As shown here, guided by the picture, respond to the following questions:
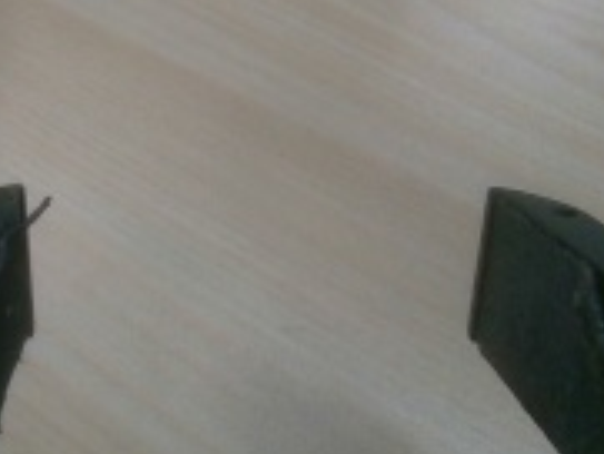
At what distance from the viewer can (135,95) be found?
0.181 m

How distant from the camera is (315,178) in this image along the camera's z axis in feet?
0.560

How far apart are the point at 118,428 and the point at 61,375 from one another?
1.6cm

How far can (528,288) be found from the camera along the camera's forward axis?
9.4 centimetres

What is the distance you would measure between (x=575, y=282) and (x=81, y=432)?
0.314 ft

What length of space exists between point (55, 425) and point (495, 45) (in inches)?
5.57

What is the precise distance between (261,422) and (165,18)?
113 mm

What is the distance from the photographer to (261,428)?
0.141 metres

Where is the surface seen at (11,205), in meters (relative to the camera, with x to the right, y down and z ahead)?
(-0.036, -0.003, 0.086)

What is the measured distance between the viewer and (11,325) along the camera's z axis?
82 mm

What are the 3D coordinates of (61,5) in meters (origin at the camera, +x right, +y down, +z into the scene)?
(-0.069, -0.064, 0.197)

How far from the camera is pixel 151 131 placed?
0.576 ft

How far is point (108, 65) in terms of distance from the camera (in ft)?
0.610

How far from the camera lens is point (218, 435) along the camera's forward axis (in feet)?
0.459

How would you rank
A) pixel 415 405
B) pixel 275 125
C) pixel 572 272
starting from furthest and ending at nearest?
1. pixel 275 125
2. pixel 415 405
3. pixel 572 272

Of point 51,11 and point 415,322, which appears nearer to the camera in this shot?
point 415,322

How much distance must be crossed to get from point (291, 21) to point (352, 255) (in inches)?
2.85

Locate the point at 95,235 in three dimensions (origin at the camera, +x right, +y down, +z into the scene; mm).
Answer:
(-47, 2, 160)

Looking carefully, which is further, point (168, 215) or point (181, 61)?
point (181, 61)

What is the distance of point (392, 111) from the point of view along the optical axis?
0.182 meters

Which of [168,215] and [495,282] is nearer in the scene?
[495,282]

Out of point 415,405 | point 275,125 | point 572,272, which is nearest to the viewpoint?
point 572,272

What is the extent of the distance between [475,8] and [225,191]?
0.089 m
